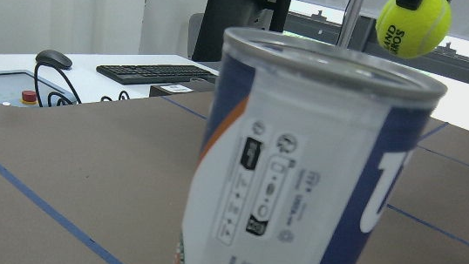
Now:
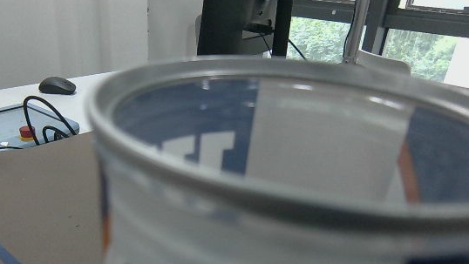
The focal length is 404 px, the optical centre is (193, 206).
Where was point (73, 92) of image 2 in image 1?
[69, 68]
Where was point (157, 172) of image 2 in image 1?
moved
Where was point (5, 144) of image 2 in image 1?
[7, 104]
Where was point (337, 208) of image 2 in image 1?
moved
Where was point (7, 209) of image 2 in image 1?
[24, 155]
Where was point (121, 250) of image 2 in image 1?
moved
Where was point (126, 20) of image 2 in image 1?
[123, 7]
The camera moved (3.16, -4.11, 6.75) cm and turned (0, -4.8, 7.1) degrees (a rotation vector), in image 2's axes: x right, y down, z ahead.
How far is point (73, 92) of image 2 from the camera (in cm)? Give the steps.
Same point in image 1: (69, 68)
Lens distortion: small
Without the rotation = (69, 68) rotated by (0, 4.8, -7.1) degrees = (90, 85)
Disparity in x = 90 - 73 = 17 px
Pixels from centre = 90 - 193 = -103 px
Depth = (focal length * move right - pixels from centre * move ahead) / disparity = (404 * 3.16 - (-103) * 6.75) / 17 = (1276.64 - (-695.25)) / 17 = 1971.89 / 17 = 116.0 cm
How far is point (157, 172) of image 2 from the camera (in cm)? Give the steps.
Same point in image 1: it moved, so can't triangulate
Depth ≈ 9.5 cm
